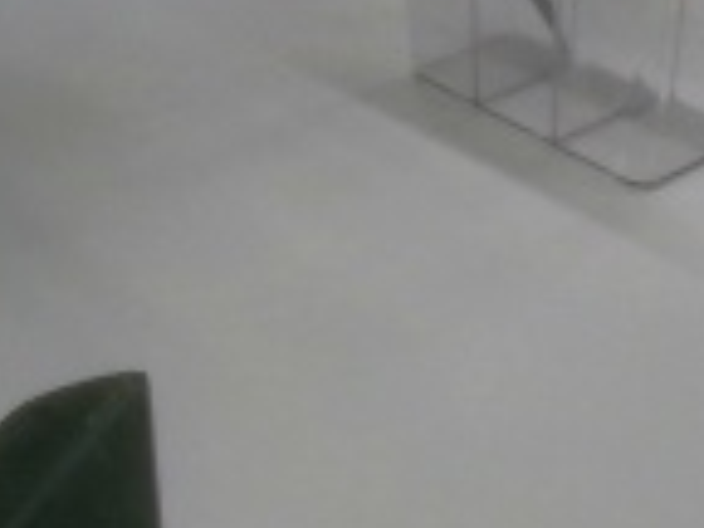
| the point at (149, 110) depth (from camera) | 41.4 cm. |
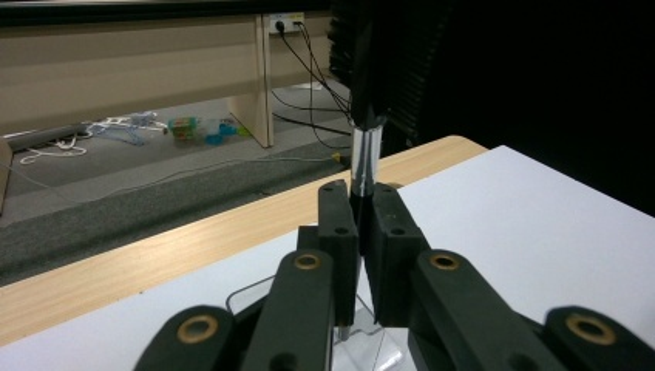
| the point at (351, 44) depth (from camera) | 8.3 cm. |
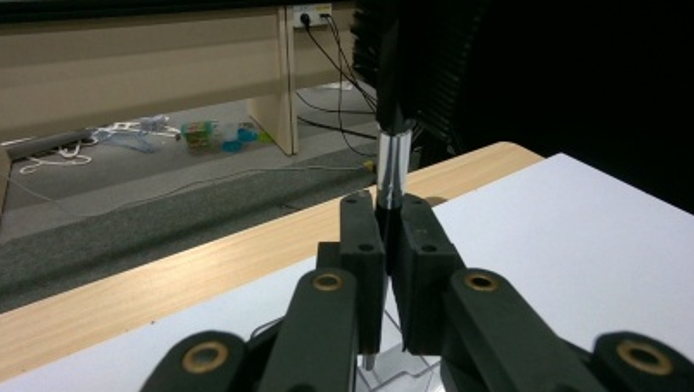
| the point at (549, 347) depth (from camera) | 5.5 cm. |
